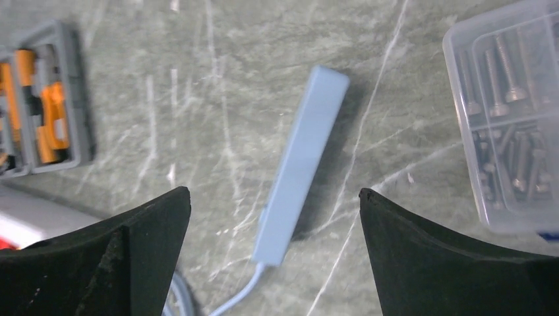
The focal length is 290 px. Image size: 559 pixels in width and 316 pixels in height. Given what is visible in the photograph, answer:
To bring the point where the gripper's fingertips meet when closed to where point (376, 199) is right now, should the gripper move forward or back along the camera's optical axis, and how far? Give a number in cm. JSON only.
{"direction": "back", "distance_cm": 2.7}

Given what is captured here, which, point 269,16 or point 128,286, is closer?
point 128,286

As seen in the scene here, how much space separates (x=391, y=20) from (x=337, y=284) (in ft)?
0.775

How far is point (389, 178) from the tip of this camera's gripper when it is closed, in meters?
0.131

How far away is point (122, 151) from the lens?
1.234 ft

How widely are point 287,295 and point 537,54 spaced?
0.277 meters

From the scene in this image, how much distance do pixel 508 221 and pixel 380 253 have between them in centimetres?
12.0

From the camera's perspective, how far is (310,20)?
0.259 meters

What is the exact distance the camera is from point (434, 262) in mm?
73

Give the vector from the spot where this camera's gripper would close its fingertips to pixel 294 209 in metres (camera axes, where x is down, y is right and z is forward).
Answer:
(0.025, 0.014, 0.088)

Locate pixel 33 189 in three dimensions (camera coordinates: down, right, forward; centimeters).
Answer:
(5.6, -42.3, 47.5)

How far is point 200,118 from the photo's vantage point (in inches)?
12.53

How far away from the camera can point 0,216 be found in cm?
36.5

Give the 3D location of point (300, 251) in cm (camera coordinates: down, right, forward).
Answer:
(9.3, 1.5, 28.0)

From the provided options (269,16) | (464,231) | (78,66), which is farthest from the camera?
(78,66)

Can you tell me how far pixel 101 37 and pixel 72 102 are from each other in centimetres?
9.5

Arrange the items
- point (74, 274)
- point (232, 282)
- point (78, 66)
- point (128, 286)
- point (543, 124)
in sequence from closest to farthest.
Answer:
1. point (74, 274)
2. point (128, 286)
3. point (543, 124)
4. point (232, 282)
5. point (78, 66)

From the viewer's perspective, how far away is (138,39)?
0.349 m

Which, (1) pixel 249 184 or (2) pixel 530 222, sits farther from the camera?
(1) pixel 249 184

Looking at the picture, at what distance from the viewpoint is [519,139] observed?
6.76 inches

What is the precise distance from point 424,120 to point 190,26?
0.260 meters

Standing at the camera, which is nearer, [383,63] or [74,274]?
[74,274]

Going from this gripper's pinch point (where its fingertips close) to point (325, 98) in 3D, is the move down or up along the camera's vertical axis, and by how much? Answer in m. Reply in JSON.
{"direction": "up", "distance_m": 0.063}

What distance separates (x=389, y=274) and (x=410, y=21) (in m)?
0.203

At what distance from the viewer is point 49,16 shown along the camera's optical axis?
0.421 m

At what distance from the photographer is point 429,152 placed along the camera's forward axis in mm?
227

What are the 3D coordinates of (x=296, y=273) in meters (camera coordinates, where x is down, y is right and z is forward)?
(0.116, 0.012, 0.284)
